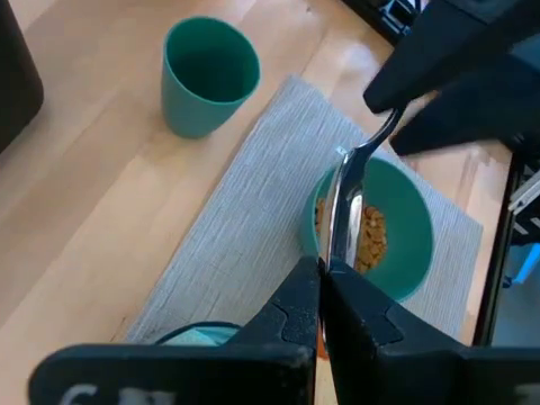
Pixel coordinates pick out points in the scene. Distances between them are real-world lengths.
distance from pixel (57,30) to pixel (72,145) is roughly 5 inches
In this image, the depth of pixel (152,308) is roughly 13 inches.
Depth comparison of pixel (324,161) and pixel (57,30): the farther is pixel (324,161).
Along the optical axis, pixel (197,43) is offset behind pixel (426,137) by 7 inches.
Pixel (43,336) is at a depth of 12 inches.
